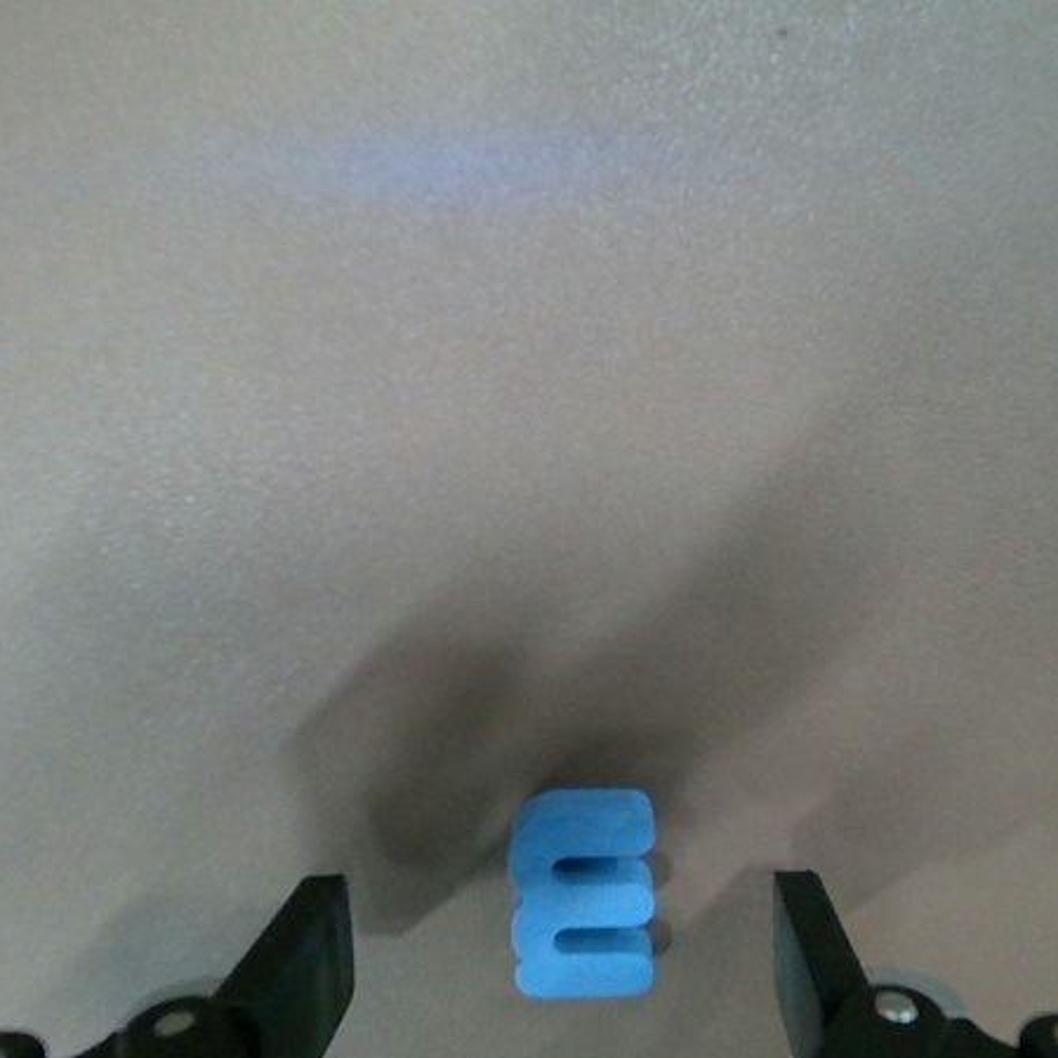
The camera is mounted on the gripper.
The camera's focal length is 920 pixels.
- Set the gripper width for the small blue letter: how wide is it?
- 0.023 m
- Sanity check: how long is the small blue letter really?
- 0.036 m
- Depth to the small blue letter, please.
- 0.149 m
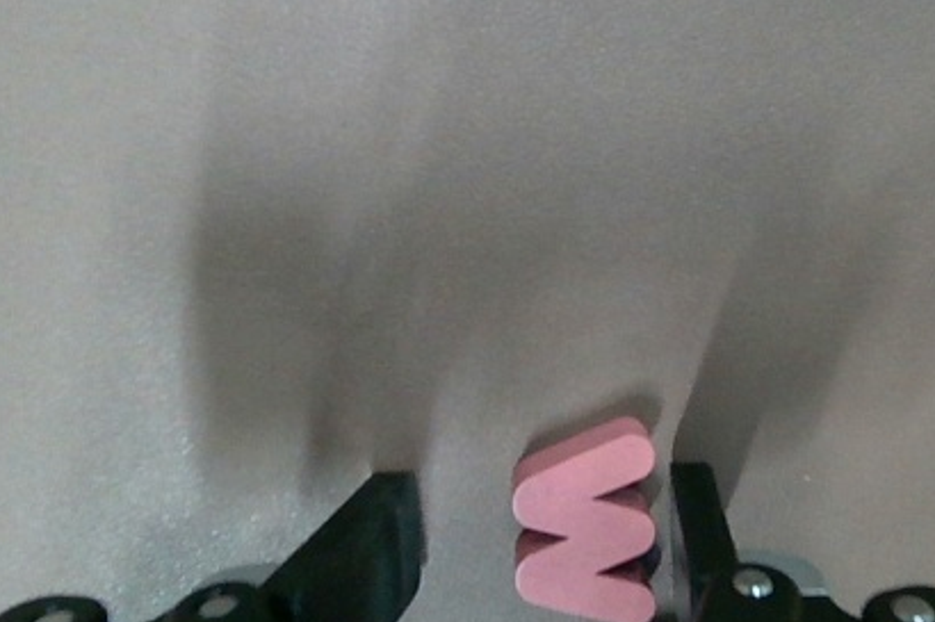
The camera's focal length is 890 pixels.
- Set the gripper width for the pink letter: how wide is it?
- 0.023 m
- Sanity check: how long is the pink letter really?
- 0.033 m
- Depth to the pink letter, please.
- 0.148 m
